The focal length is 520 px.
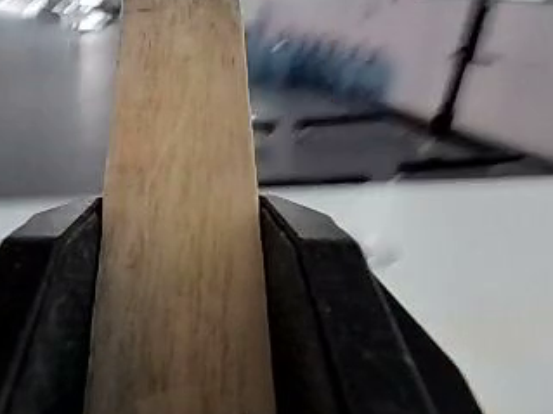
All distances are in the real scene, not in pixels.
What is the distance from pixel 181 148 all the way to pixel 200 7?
0.128 ft

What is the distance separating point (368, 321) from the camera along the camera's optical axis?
0.210 ft

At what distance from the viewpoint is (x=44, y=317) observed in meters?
0.060

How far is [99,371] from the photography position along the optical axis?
0.245ft

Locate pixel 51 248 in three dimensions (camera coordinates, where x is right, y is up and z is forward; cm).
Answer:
(-2.9, -0.6, 6.6)

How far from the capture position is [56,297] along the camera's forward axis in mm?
63

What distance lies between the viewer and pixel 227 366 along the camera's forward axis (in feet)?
0.255

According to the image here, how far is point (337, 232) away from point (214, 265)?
0.84 inches

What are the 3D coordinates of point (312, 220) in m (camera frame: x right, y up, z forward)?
(0.005, -0.002, 0.085)

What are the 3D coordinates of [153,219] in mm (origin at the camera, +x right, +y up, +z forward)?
(-21, -2, 89)

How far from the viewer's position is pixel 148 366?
0.076m

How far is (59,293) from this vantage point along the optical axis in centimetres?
6.5

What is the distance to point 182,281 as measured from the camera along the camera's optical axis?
0.084m

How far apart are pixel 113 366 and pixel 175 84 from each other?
0.056 metres

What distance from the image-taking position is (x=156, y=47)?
108mm

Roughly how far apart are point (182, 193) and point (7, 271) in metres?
0.036

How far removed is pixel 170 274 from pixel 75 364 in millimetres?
21
